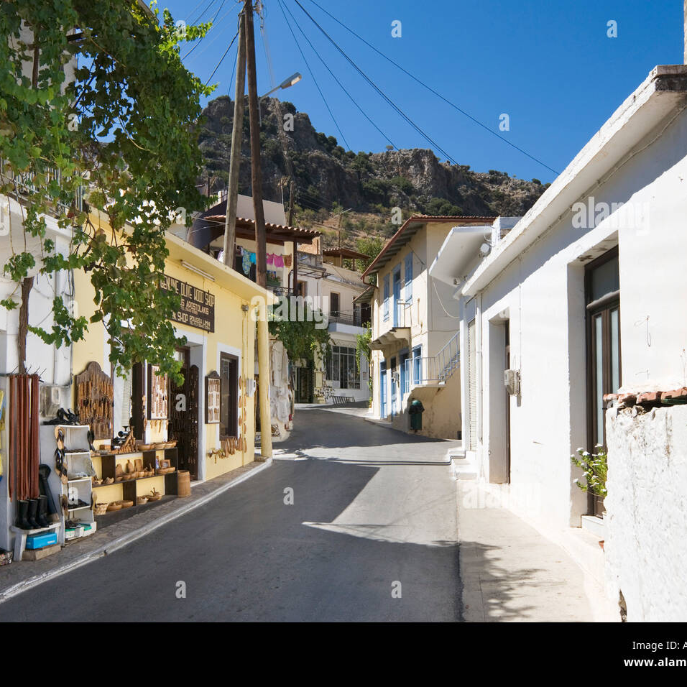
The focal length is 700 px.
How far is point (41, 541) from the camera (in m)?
7.453
